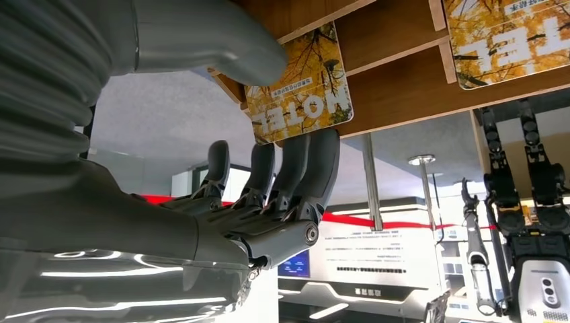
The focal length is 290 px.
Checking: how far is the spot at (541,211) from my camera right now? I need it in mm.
1532 mm
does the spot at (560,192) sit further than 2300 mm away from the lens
no
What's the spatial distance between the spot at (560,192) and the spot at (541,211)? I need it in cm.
14.1 cm
